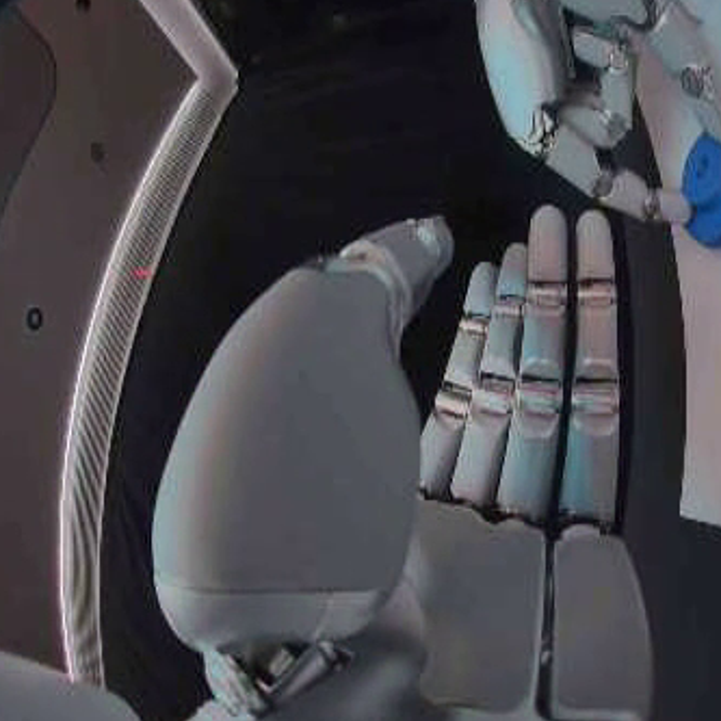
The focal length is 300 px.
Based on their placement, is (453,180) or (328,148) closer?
(453,180)

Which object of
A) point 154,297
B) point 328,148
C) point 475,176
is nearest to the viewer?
point 475,176

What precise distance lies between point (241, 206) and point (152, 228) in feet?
1.772

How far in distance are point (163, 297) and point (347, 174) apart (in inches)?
33.43

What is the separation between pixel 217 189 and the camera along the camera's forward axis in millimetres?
1048

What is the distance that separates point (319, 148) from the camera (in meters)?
0.830

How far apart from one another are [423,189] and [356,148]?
10.61 inches

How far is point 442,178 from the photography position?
1.992 feet

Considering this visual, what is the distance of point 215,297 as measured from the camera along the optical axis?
0.881 metres

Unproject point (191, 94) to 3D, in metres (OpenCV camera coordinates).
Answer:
(-0.909, -1.064, 1.126)

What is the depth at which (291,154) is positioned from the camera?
0.886 m

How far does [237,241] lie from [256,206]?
0.113 m

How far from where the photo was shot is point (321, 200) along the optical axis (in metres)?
0.768

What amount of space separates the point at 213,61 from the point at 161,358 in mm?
1317

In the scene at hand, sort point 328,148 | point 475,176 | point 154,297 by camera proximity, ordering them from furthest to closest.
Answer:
point 154,297
point 328,148
point 475,176

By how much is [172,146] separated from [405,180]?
121.2 centimetres

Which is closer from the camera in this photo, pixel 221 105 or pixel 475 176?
pixel 475 176

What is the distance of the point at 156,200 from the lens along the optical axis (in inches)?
42.62

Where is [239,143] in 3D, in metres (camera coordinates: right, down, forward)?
(-0.544, -0.733, 1.074)

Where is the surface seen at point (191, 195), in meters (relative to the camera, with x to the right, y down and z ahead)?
(-0.795, -0.584, 1.147)

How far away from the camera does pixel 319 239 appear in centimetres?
73.9

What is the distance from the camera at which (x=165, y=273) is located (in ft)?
3.536

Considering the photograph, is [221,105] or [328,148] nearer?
[328,148]
